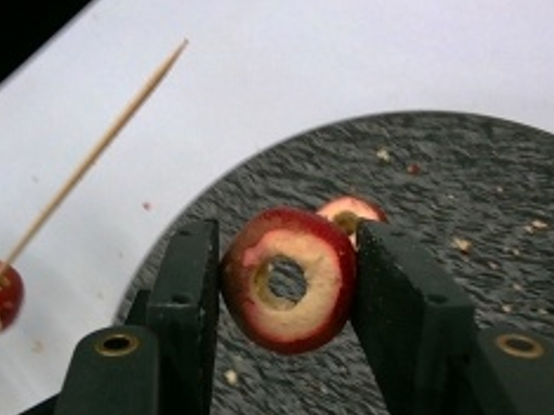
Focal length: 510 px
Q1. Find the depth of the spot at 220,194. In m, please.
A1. 0.238 metres.

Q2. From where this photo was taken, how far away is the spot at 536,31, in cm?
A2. 25.7 centimetres.

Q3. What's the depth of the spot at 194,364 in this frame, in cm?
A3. 7.0 centimetres.

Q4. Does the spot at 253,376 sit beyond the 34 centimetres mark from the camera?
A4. No.

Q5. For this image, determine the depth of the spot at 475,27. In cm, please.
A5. 27.4 centimetres.

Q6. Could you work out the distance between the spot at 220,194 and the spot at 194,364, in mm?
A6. 170 millimetres.

